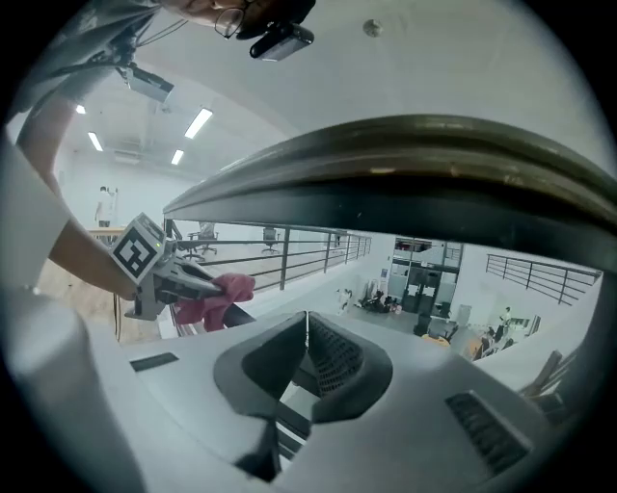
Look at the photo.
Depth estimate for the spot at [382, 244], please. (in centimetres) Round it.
approximately 694 centimetres
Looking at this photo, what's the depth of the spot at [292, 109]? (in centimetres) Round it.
approximately 136 centimetres
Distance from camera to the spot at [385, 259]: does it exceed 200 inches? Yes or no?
yes
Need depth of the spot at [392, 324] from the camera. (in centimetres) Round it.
approximately 533 centimetres
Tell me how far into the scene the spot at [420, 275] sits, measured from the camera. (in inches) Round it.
approximately 242 inches
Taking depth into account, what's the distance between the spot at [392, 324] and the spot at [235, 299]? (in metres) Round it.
approximately 7.19 metres
